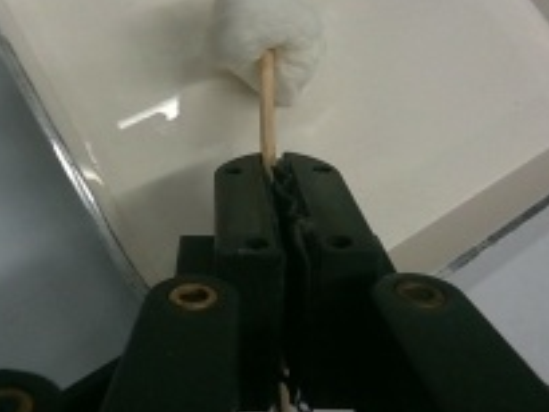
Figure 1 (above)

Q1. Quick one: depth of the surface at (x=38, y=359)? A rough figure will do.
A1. 10 centimeters

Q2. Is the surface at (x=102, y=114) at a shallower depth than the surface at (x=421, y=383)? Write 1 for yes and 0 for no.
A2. 0

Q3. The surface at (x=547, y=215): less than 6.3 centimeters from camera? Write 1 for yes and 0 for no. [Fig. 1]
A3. 0

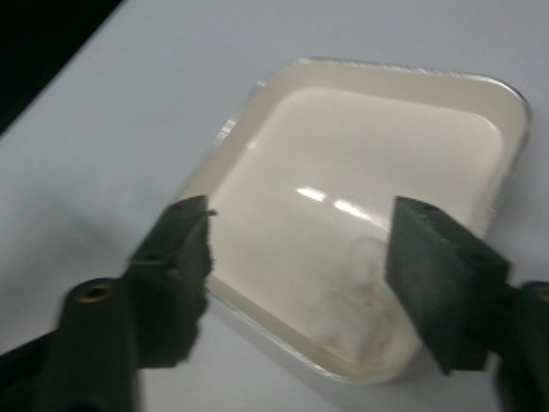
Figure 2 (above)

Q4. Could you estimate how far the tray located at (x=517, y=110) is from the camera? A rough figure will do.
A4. 16 centimeters

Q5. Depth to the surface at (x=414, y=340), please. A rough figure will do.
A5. 13 centimeters

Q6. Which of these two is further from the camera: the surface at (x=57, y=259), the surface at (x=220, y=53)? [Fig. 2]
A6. The surface at (x=220, y=53)

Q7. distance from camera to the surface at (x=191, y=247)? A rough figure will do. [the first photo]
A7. 9 centimeters

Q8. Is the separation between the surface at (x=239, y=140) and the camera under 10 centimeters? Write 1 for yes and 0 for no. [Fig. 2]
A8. 0

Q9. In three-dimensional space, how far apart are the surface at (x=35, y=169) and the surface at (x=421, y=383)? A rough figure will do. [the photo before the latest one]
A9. 8 centimeters

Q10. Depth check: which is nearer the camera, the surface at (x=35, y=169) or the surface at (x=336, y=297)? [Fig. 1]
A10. The surface at (x=336, y=297)

